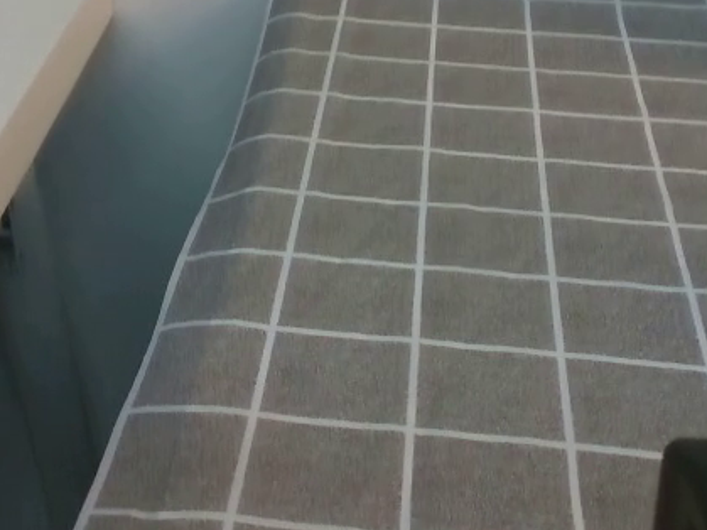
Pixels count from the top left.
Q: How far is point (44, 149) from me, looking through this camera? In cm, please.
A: About 73.2 cm from the camera.
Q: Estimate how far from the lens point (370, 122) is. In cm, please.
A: 49.1 cm, roughly.
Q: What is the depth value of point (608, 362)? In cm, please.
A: Roughly 36.0 cm from the viewpoint.
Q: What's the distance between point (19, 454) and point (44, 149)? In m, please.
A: The distance is about 0.285 m.
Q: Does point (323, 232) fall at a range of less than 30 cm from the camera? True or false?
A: False
